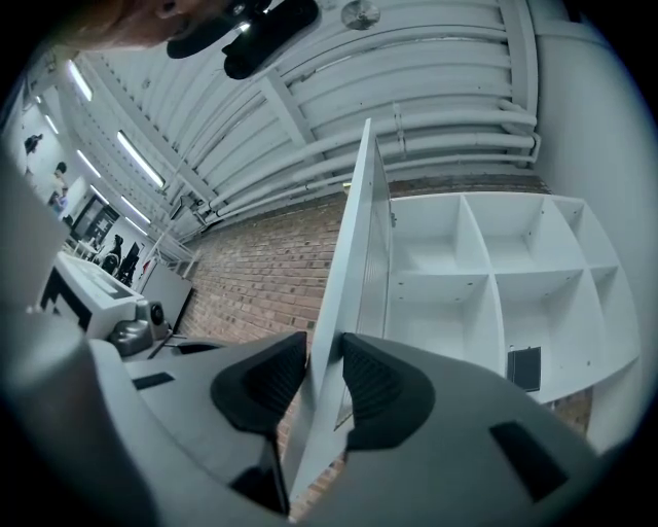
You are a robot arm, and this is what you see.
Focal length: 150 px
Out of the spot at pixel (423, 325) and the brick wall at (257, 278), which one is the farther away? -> the brick wall at (257, 278)
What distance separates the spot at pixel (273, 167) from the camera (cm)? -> 117.9 cm
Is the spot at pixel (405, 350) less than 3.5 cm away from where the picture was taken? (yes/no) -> no
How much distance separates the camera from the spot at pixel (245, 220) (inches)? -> 75.5 in
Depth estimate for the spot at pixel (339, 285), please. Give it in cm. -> 10.9 cm
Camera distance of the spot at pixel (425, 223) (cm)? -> 59.6 cm
